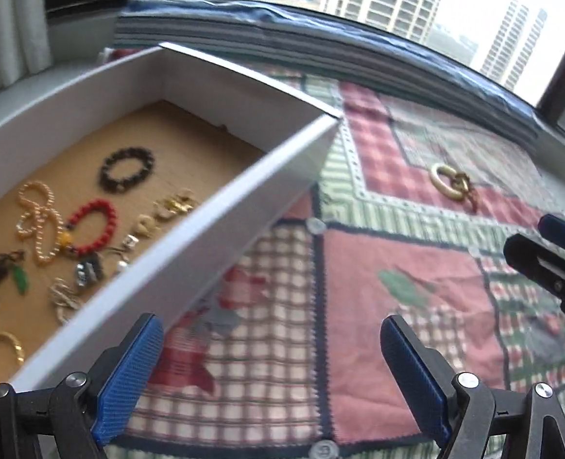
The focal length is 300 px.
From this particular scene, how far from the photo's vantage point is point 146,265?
167 mm

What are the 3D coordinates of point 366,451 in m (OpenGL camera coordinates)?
(0.072, -0.185, -0.194)

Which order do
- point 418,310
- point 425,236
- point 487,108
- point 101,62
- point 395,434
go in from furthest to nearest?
1. point 487,108
2. point 101,62
3. point 425,236
4. point 418,310
5. point 395,434

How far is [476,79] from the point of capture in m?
0.63

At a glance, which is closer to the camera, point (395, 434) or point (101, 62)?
point (395, 434)

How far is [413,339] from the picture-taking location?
0.09m

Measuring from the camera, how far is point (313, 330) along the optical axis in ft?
0.87

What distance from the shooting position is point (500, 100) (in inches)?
24.17

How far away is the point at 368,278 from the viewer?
31.4cm

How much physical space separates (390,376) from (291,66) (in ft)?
2.03

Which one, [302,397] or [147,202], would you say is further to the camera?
[147,202]

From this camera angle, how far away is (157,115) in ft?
1.38

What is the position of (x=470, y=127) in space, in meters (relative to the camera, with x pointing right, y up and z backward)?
(0.482, 0.262, -0.627)

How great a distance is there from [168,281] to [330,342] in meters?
0.16

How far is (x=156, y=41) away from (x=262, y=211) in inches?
22.10

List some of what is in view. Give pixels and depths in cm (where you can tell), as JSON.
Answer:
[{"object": "black bracelet", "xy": [127, 168]}, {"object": "red bracelet", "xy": [94, 228]}, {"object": "pearl strand", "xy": [38, 223]}, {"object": "gold bangle", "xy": [1, 352]}, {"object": "white box", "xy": [195, 250], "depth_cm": 20.0}, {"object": "quilt", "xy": [370, 284], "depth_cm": 30.9}]

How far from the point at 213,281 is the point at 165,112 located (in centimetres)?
30.7

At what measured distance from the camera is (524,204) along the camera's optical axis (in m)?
0.49
